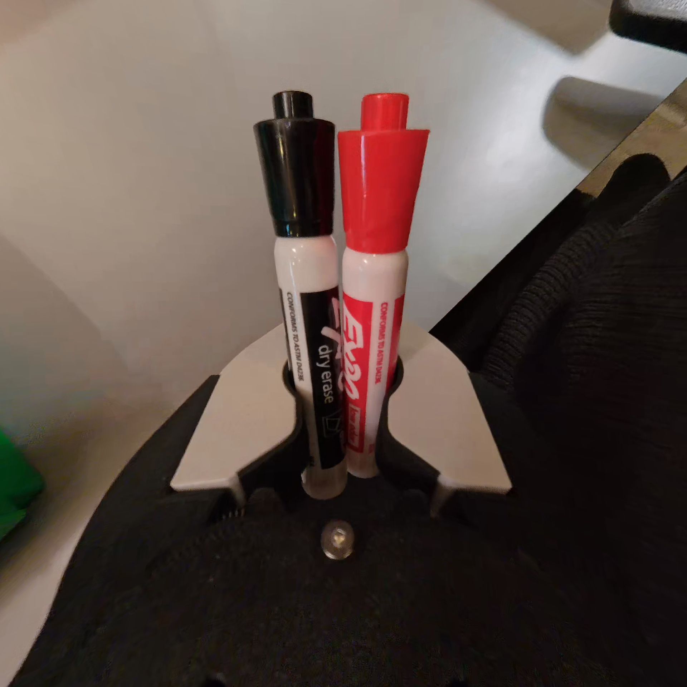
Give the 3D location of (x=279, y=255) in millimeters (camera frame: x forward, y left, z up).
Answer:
(73, 16, 22)

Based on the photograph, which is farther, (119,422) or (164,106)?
(164,106)

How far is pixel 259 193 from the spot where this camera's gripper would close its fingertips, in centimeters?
14.3

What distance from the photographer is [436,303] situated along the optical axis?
0.20 m

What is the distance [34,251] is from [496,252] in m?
0.33

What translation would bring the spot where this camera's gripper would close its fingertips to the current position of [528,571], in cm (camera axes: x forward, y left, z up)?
(-9.8, -3.1, -4.6)

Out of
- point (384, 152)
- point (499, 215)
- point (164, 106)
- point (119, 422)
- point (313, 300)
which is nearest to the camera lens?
point (384, 152)

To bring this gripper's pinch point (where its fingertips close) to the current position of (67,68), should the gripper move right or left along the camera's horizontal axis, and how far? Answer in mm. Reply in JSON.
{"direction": "left", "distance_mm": 234}

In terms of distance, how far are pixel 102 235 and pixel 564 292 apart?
32.5cm

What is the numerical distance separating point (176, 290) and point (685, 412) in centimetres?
28.9

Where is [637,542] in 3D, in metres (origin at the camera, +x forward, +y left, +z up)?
(0.121, -0.123, -0.083)

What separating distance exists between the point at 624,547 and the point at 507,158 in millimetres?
253

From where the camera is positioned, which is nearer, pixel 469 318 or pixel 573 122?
pixel 469 318

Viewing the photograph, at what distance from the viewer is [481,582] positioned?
0.148ft

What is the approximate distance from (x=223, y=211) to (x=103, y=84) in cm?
16.5

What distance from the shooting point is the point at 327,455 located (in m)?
0.10

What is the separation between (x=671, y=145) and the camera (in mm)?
1064

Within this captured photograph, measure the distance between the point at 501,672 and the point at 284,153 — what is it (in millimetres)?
92

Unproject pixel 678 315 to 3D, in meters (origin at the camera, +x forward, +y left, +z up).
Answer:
(0.141, -0.164, 0.014)

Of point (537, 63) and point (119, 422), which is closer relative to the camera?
point (119, 422)

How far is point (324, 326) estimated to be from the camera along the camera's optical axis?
81 millimetres

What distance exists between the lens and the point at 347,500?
0.17 m

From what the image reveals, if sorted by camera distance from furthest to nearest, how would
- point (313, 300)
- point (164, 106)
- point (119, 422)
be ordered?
point (164, 106)
point (119, 422)
point (313, 300)

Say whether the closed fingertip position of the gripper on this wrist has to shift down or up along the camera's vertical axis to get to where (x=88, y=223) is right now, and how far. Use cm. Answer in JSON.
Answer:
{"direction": "up", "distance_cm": 8.0}

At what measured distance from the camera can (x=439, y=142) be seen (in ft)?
0.75

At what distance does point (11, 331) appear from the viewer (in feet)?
0.64

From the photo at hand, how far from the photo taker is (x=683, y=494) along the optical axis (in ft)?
0.39
